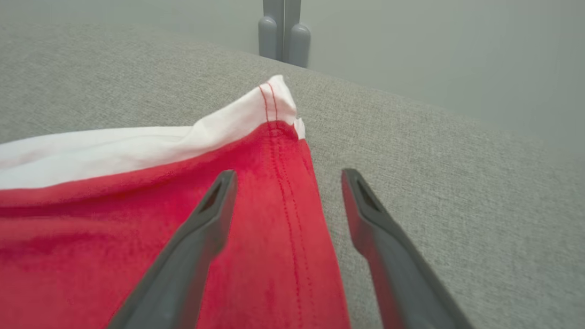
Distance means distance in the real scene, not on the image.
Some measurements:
Can you measure pixel [485, 276] to pixel [352, 73]? Answer in a sentence. The direct distance between pixel [485, 276] and pixel [352, 73] works out to 45.2 cm.
how much farther is pixel [352, 73] compared to pixel [488, 221]
Answer in a sentence. The front-to-back separation from pixel [488, 221] back to pixel [352, 73] is 36.6 cm.
Out of pixel [184, 298] and pixel [84, 94], which one is the farther away? Answer in a sentence. Of pixel [184, 298] and pixel [84, 94], the one farther from the camera is pixel [84, 94].
What's the distance to pixel [476, 313] from the camera position? Tell me briefly. Measured from the camera, pixel [476, 313] is 13.0 cm away.
